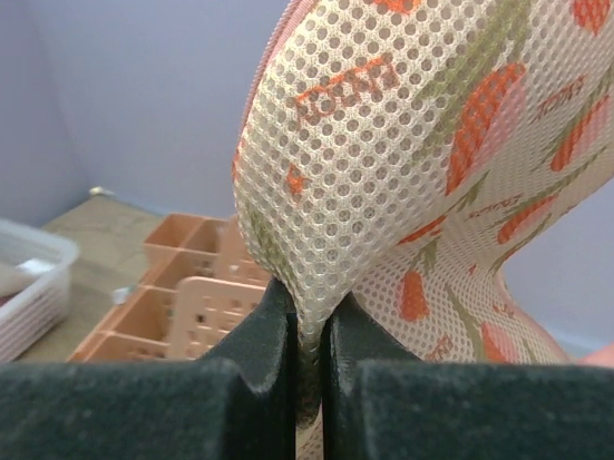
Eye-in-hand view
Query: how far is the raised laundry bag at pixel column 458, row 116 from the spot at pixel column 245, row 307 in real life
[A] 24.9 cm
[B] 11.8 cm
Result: A
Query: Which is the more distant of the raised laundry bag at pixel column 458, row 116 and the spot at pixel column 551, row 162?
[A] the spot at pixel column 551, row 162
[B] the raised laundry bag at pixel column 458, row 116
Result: A
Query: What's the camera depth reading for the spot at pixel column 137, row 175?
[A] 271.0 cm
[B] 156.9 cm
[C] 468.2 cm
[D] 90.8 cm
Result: D
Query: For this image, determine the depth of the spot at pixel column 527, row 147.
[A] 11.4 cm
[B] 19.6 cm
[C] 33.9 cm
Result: A
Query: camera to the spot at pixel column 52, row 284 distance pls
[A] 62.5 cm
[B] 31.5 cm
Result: A
